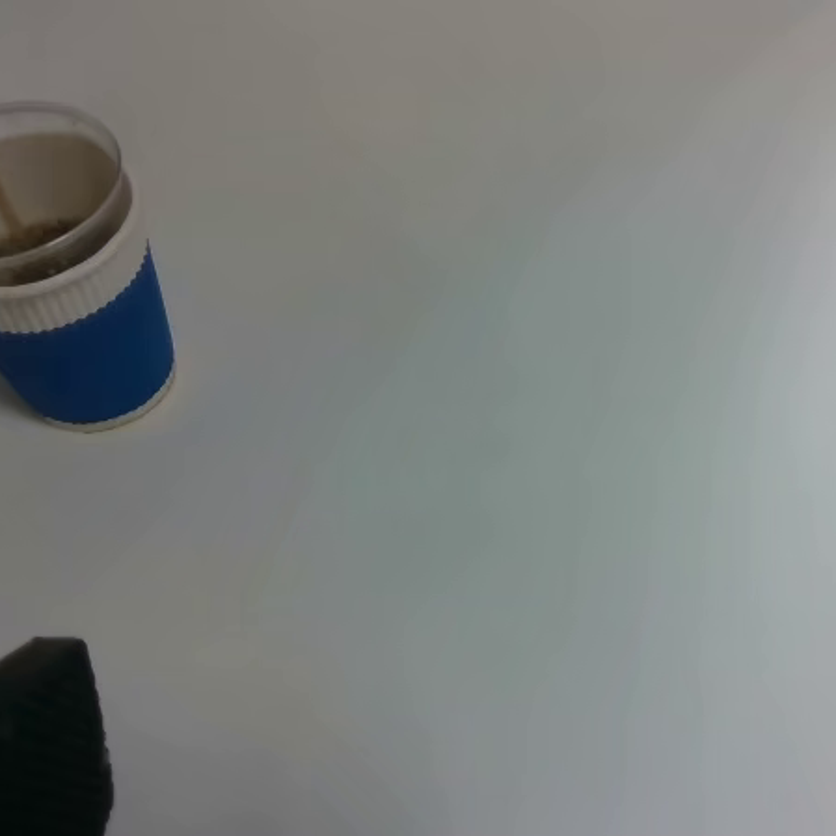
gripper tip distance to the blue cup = 11.6 inches
